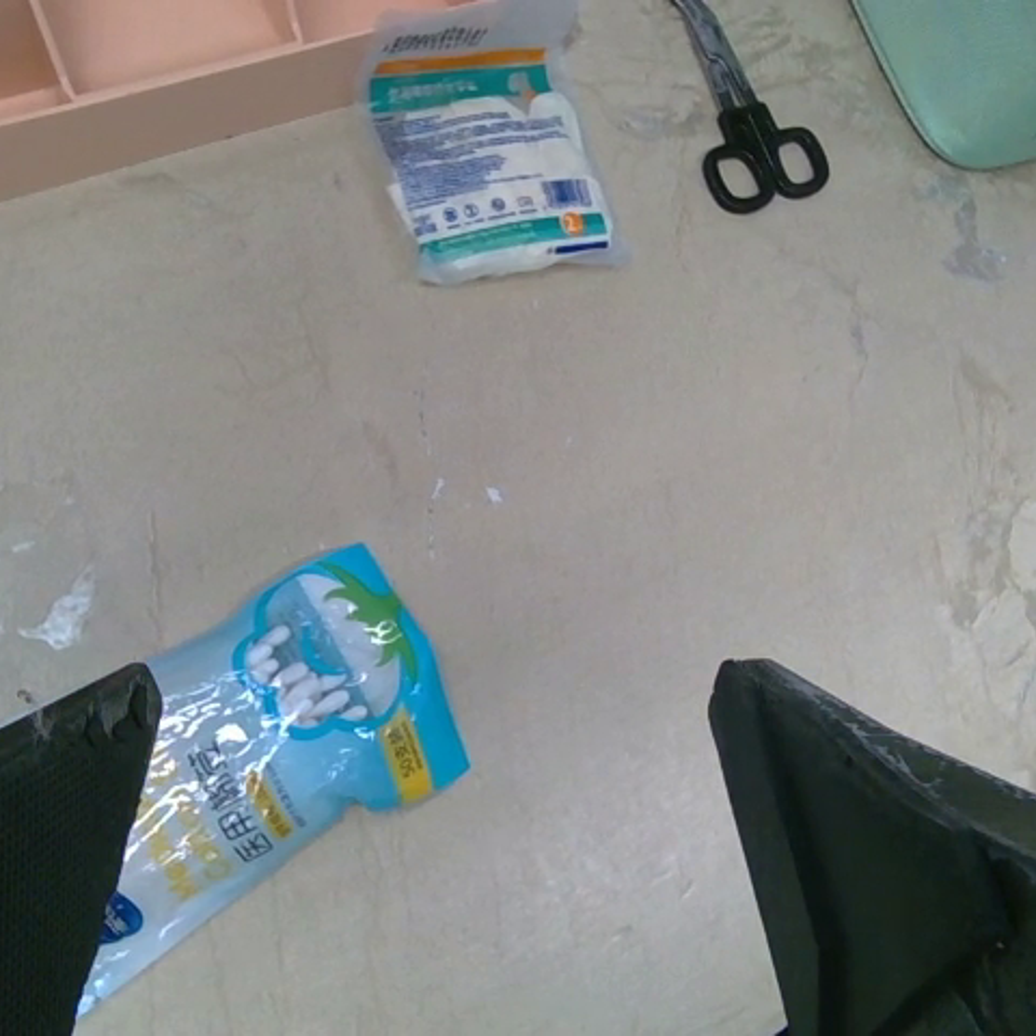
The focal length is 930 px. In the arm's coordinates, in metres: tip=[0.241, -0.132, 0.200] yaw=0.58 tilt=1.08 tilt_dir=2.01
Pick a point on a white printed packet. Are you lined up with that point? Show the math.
White printed packet: at (497, 193)
Where the gripper would land, going straight down: (347, 713)
Error right in the picture: about 0.050 m
Error up in the picture: about 0.198 m
Picture right, in the arm's axes = (cos(yaw), sin(yaw)) = (cos(0.58), sin(0.58)) = (0.836, 0.548)
Picture up, in the arm's axes = (-sin(yaw), cos(yaw)) = (-0.548, 0.836)
Move = error right * picture right + error up * picture up = 0.050 * (0.836, 0.548) + 0.198 * (-0.548, 0.836) = (-0.067, 0.193) m
New position = tip + move = (0.241, -0.132) + (-0.067, 0.193) = (0.174, 0.061) m
Distance to move = sqrt((-0.067)^2 + 0.193^2) = 0.204 m
Lined up (within 0.02 m)? 0.204 >= 0.02, so no
